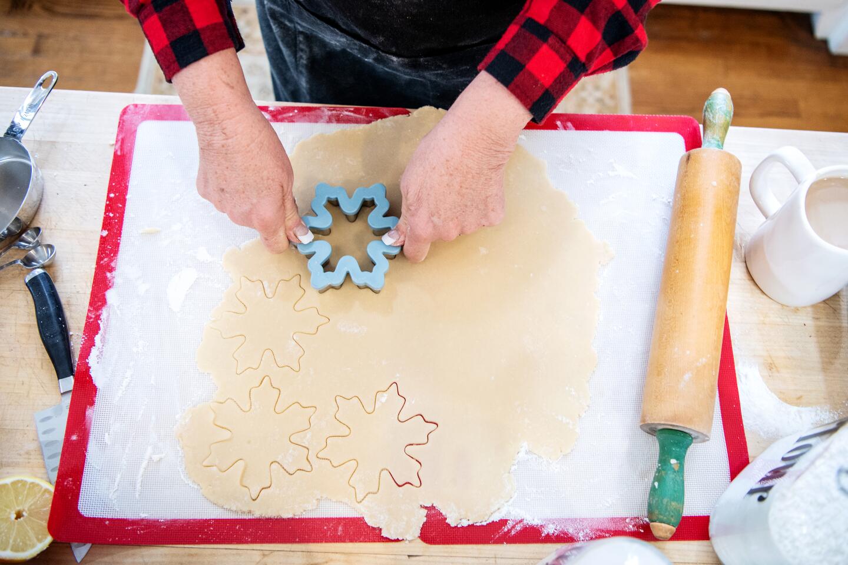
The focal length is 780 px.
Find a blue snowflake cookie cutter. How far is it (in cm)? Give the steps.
Position in the image: (348, 261)
Edges: (340, 285), (357, 188)
Apparent size = sqrt((357 - 340)**2 + (285 - 188)**2) = 98 px
Physical size ~ 9.0 cm
Depth = focal length * physical size / apparent size = 780 * 9.0 / 98 = 71.6 cm
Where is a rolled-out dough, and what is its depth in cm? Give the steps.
Position in the image: (416, 341)
Edges: (205, 494), (585, 229)
Apparent size = sqrt((585 - 205)**2 + (494 - 229)**2) = 463 px
Physical size ~ 41.5 cm
Depth = focal length * physical size / apparent size = 780 * 41.5 / 463 = 69.9 cm
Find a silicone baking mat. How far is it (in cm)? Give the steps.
Position in the image: (171, 323)
Edges: (80, 359), (726, 333)
Apparent size = sqrt((726 - 80)**2 + (359 - 333)**2) = 647 px
Physical size ~ 58.0 cm
Depth = focal length * physical size / apparent size = 780 * 58.0 / 647 = 69.9 cm
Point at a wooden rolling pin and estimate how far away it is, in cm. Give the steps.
Position in the image: (692, 312)
Edges: (661, 539), (719, 88)
Apparent size = sqrt((719 - 661)**2 + (539 - 88)**2) = 455 px
Physical size ~ 39.0 cm
Depth = focal length * physical size / apparent size = 780 * 39.0 / 455 = 66.9 cm
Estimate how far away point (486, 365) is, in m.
0.69
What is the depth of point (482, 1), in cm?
65.5
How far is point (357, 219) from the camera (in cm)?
73.8
